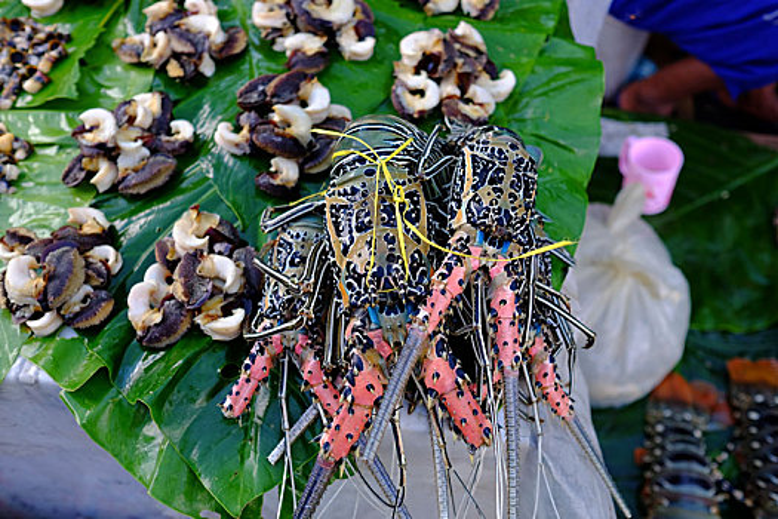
Would the white plastic bag make it through a 0.2 m-wide passage? Return JSON.
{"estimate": true}

Which has the lower depth value, the white plastic bag or the dark shell at (62, 275)? Return JSON.
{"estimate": "dark shell"}

Can I get the width of the dark shell at (62, 275) (meters)? Return JSON.
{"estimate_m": 0.034}

Longest dimension, the white plastic bag vs the dark shell at (62, 275): which is greater? Return JSON.
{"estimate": "white plastic bag"}

What's the spatial distance between the dark shell at (62, 275) and the spiny lobster at (292, 334) (meters)? Return JSON.
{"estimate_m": 0.220}

